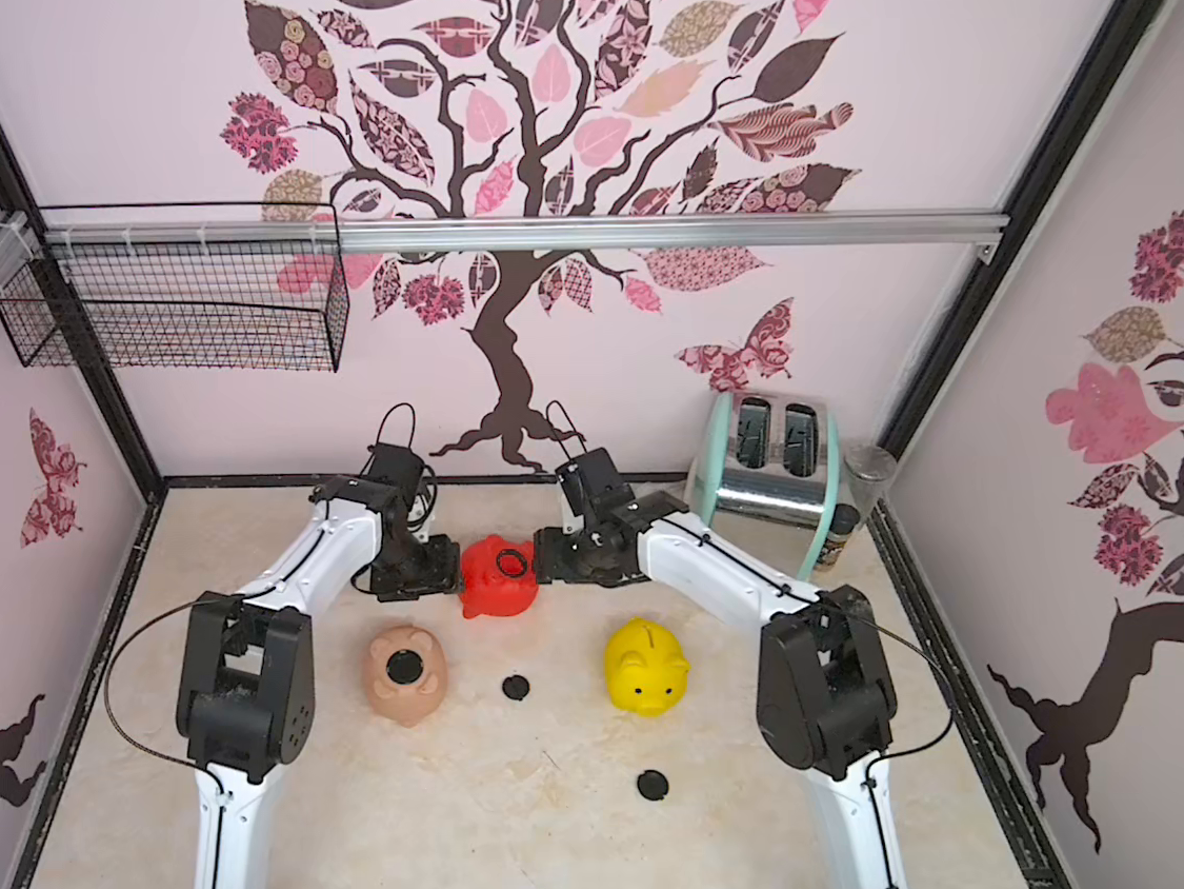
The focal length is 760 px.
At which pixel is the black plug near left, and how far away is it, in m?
(405, 665), 0.913 m
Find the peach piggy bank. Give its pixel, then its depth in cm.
(406, 671), 90.8 cm
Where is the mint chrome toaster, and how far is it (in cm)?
(781, 453), 100.3 cm
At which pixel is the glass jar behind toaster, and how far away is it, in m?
(868, 472), 1.043 m
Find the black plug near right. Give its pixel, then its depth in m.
(655, 786), 0.908 m
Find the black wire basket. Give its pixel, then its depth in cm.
(251, 308), 81.5 cm
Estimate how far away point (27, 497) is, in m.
0.965
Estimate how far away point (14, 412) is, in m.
0.872
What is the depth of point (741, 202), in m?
0.947
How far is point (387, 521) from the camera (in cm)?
76.8
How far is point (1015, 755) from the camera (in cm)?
98.0
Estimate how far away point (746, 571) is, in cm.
65.2
